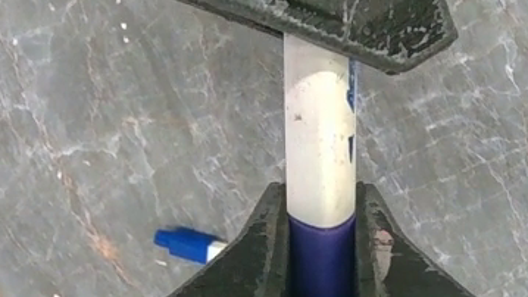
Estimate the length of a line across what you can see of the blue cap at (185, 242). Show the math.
Real span ≈ 3.1 cm
Opposite edges: (155, 234), (206, 249)
Span in pixels = sqrt((206 - 155)^2 + (249 - 234)^2) = 53 px
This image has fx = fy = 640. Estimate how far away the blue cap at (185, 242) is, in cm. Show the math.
Distance from the camera = focal length * real span / span in pixels = 640 * 3.1 / 53 = 37.4 cm
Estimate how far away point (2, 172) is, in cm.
38.2
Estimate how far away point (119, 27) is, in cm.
33.4
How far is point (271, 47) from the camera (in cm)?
31.4
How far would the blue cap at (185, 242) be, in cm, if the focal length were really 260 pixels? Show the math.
Distance from the camera = focal length * real span / span in pixels = 260 * 3.1 / 53 = 15.2 cm
